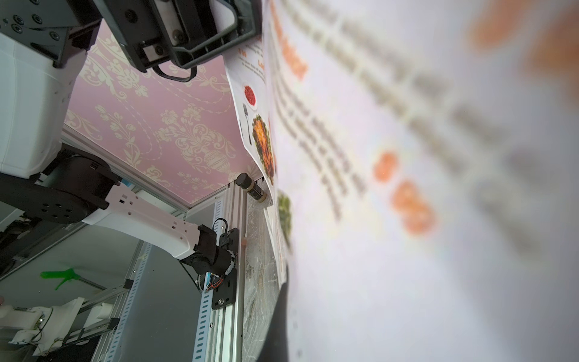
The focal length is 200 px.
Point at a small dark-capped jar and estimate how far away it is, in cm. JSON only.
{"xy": [252, 188], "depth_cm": 61.9}
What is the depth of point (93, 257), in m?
1.160
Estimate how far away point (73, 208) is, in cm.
30.6
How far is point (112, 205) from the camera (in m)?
0.353
